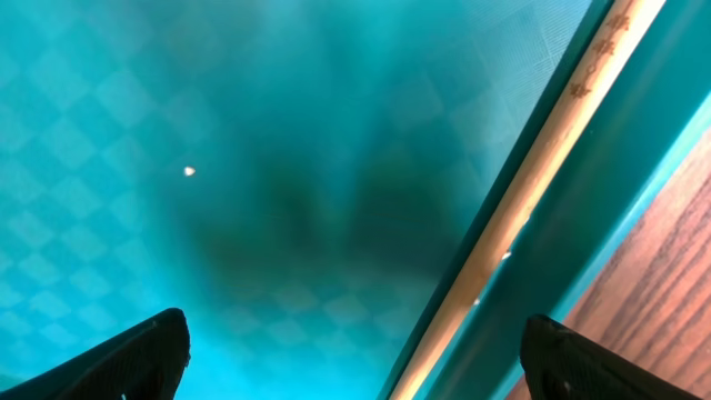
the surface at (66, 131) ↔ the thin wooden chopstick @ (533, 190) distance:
127 mm
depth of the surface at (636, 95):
76 mm
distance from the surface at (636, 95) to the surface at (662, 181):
19 mm
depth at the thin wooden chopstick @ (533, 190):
91 mm
